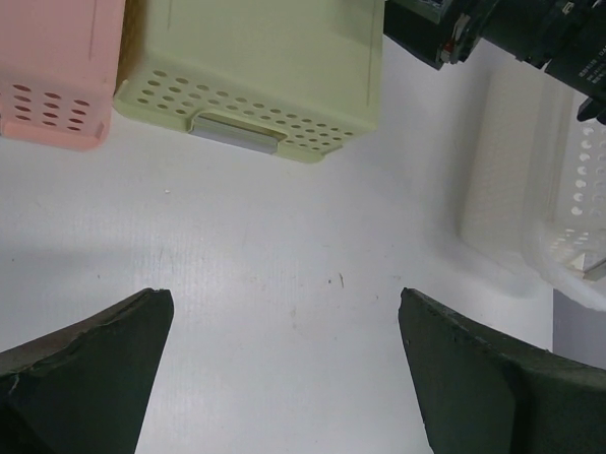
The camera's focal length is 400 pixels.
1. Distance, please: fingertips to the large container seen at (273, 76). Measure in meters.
About 0.188 m.
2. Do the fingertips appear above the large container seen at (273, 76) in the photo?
No.
